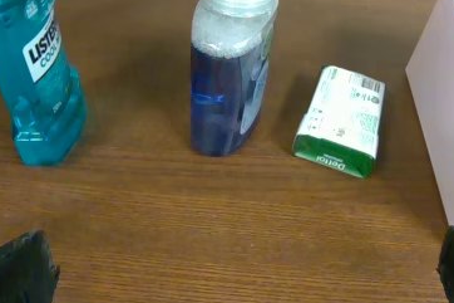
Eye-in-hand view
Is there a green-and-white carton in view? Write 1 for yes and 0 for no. 1
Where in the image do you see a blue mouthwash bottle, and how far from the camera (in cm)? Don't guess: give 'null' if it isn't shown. <19, 43>, 21.6 centimetres
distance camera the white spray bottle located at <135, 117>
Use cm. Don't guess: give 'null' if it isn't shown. null
